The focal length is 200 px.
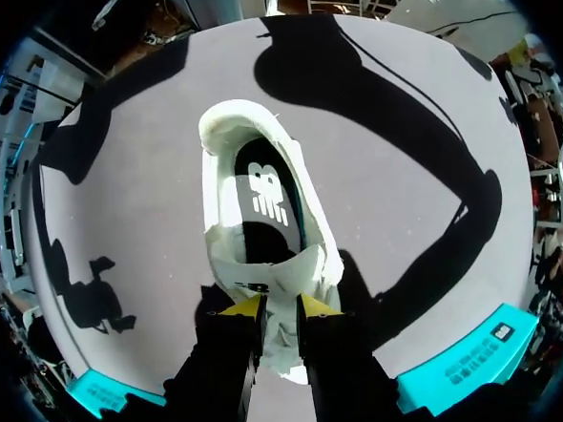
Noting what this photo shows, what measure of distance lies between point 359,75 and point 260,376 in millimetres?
452

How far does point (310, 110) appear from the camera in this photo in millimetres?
219

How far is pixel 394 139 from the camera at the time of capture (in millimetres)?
219

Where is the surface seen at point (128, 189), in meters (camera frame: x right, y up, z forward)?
(-0.213, 0.032, 0.221)

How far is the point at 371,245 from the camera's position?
0.723ft

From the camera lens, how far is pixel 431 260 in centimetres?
22.0

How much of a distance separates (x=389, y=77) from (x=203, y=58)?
0.274m

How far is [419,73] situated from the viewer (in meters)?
0.218

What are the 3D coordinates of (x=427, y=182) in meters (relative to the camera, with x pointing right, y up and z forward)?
(0.196, 0.040, 0.219)

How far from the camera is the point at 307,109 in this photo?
0.720 ft

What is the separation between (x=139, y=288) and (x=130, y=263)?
3.8 cm

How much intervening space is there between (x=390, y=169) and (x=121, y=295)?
0.428 meters

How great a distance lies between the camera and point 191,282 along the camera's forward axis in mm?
222

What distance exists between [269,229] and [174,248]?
12.5 cm

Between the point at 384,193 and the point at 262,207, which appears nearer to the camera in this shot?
the point at 262,207

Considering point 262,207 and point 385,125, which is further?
point 385,125

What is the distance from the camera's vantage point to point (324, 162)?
22.0cm

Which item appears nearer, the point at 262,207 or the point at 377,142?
the point at 262,207

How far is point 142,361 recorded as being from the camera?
0.735ft

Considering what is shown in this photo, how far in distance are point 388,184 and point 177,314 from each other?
32.2cm

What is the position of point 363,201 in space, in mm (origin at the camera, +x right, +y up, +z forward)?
(94, 11, 220)
